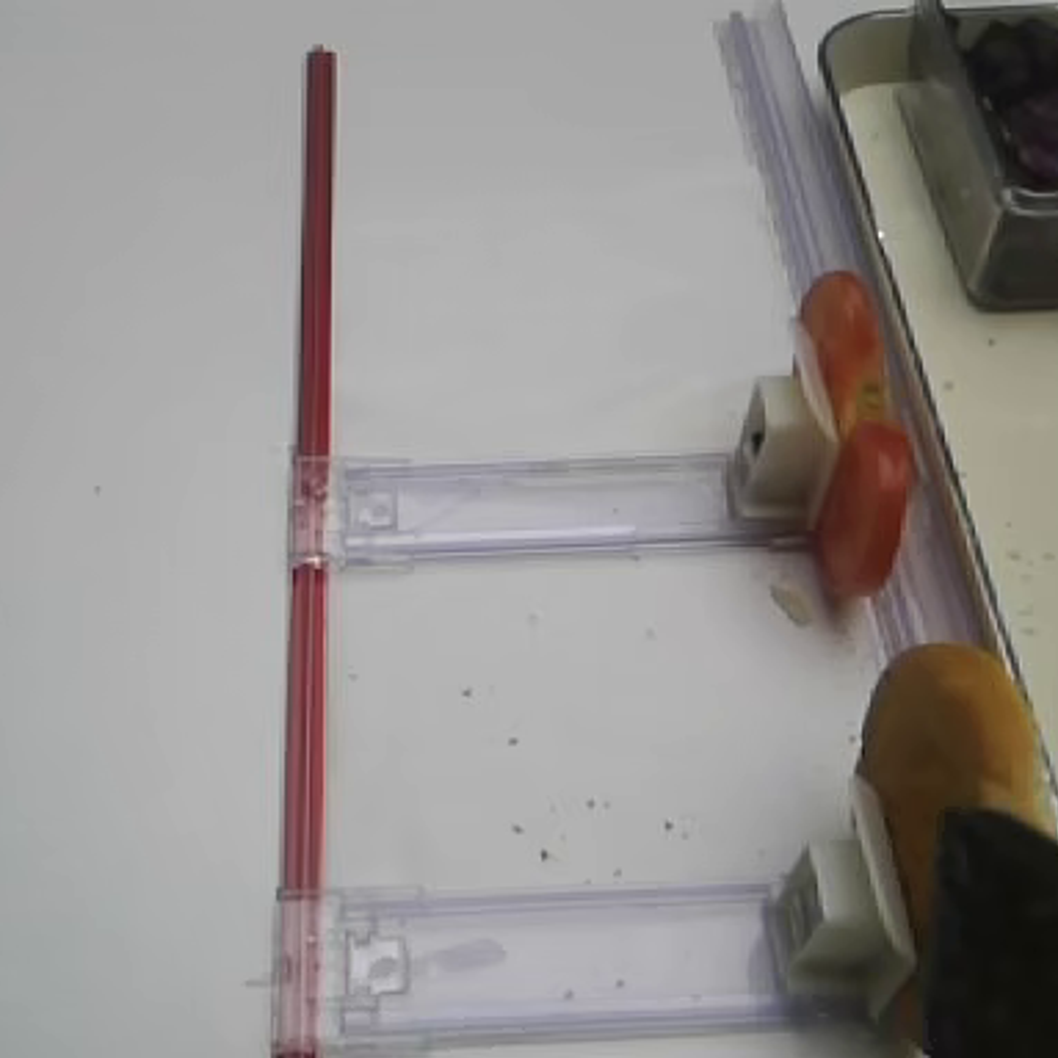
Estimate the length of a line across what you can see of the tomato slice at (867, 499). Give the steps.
True span ≈ 4.9 cm
Endpoints: (839, 599), (889, 423)
Span in the image = √((889 − 839)² + (599 − 423)²) = 183 px
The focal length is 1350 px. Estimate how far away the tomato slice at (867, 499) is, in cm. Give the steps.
Distance = focal length × true span ÷ span in the image = 1350 × 4.9 ÷ 183 = 36.1 cm
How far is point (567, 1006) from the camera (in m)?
0.33
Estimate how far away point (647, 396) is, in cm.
43.1
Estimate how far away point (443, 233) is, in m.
0.47
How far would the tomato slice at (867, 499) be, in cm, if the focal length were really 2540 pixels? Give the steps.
Distance = focal length × true span ÷ span in the image = 2540 × 4.9 ÷ 183 = 68.0 cm
